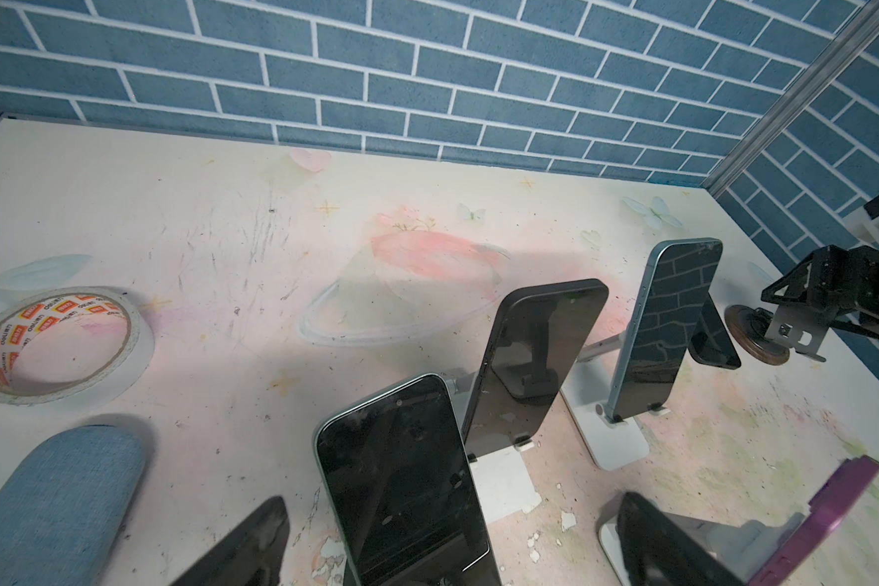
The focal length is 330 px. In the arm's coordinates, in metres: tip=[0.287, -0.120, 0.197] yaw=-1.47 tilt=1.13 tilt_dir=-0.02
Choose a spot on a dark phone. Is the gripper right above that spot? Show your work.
Dark phone: at (683, 261)
Spot straight below the gripper: (400, 542)
Error right in the image: about 0.182 m
Error up in the image: about 0.156 m
Image right, in the arm's axes = (cos(yaw), sin(yaw)) = (cos(-1.47), sin(-1.47)) = (0.101, -0.995)
Image up, in the arm's axes = (-sin(yaw), cos(yaw)) = (0.995, 0.101)
Move = error right * image right + error up * image up = 0.182 * (0.101, -0.995) + 0.156 * (0.995, 0.101) = (0.174, -0.165) m
Goal = tip + move = (0.287, -0.120) + (0.174, -0.165) = (0.461, -0.285) m
Length of the move = sqrt(0.174^2 + (-0.165)^2) = 0.240 m
Lined up (within 0.02 m)? 0.240 >= 0.02, so no
